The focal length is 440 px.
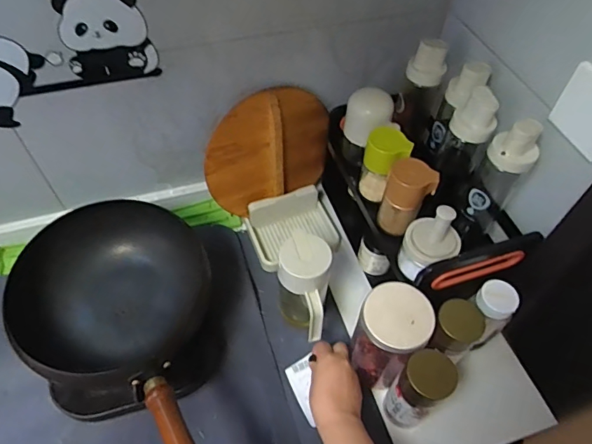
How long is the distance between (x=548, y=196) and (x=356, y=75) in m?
0.375

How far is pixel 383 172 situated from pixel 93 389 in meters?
0.539

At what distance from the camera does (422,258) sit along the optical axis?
0.609m

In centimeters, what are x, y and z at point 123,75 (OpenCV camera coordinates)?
(-26.1, -22.2, 66.8)

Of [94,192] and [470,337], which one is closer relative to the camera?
[470,337]

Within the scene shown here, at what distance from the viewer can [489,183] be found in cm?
65.8

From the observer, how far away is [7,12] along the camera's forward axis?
45.98 inches

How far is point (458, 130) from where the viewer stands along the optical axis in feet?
2.083

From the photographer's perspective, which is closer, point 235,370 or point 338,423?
point 338,423

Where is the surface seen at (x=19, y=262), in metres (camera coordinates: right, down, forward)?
(-0.396, 0.059, 0.632)

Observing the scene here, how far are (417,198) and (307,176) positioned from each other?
0.989ft

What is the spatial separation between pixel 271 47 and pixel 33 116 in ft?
1.261

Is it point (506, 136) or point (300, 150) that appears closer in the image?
point (506, 136)

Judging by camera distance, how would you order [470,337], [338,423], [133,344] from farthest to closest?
[133,344] → [470,337] → [338,423]

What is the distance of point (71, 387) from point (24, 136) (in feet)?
1.304

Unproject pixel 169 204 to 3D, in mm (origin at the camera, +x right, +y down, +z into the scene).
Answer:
(-256, -36, 891)

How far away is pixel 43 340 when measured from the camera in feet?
2.105

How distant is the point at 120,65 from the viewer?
2.143 feet

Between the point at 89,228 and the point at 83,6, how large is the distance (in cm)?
31.9

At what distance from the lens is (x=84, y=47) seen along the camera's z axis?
0.618m

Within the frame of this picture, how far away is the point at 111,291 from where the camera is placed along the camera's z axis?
0.710 metres

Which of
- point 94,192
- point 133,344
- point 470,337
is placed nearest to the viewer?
point 470,337

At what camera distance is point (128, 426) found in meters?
0.656
